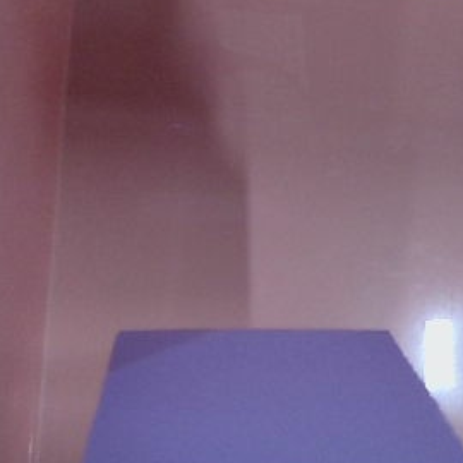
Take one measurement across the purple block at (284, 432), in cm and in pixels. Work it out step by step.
Real size ≈ 5.7 cm
Endpoints: (91, 432), (451, 432)
Size in pixels = 451 − 91 = 360 px
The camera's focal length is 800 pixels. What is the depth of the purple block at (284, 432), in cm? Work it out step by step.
Depth = focal length × real size / size in pixels = 800 × 5.7 / 360 = 12.7 cm
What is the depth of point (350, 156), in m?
0.233
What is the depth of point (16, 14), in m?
0.161
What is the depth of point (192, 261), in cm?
23.4
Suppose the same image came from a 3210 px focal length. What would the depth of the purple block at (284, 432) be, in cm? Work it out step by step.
Depth = focal length × real size / size in pixels = 3210 × 5.7 / 360 = 50.8 cm
